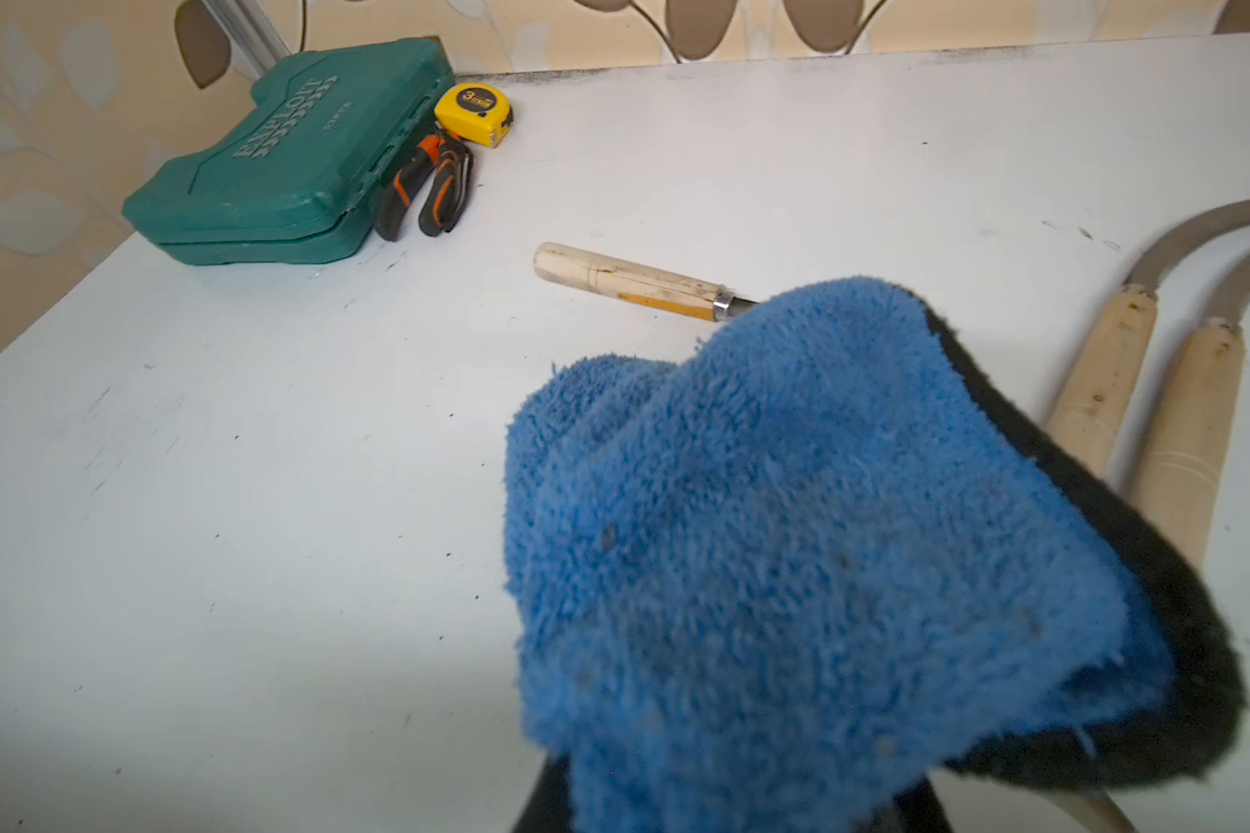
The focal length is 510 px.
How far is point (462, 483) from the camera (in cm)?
27.8
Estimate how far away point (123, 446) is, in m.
0.339
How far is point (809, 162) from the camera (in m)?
0.392
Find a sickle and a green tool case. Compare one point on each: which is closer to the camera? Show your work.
Sickle: at (1086, 418), depth: about 22.4 cm
Green tool case: at (277, 195), depth: about 38.1 cm
Compare the depths: 22.4 < 38.1
Answer: sickle
